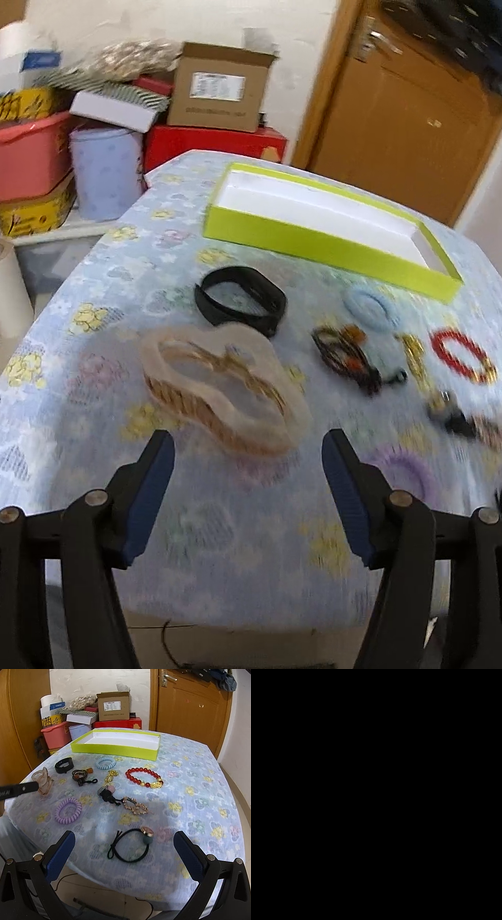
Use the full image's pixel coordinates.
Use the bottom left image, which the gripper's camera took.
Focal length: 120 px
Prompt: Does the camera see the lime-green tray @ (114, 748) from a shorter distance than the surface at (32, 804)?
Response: no

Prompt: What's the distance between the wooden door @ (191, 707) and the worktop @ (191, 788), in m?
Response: 1.059 m

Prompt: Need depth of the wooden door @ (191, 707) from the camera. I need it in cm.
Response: 74.8 cm

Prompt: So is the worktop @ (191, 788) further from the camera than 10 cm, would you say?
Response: yes

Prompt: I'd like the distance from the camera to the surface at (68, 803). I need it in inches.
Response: 8.0 in

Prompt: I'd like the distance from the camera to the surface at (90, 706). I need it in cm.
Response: 71.0 cm

